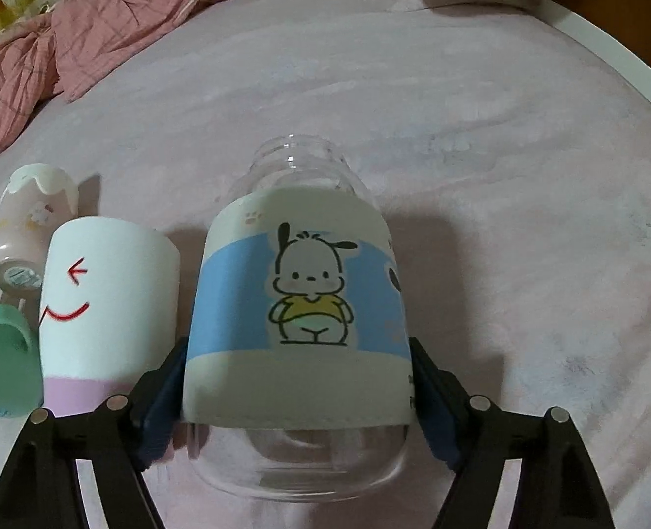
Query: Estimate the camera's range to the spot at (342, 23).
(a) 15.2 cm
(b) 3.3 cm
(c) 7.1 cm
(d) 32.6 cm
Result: d
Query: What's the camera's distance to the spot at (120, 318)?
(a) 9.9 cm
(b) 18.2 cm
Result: a
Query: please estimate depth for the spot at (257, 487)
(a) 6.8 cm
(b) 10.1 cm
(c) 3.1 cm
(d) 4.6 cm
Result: a
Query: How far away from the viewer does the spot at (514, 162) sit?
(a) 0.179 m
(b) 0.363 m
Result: a
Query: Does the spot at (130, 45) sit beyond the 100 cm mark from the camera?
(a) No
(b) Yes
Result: a
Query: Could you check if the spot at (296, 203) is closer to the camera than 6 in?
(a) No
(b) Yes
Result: b
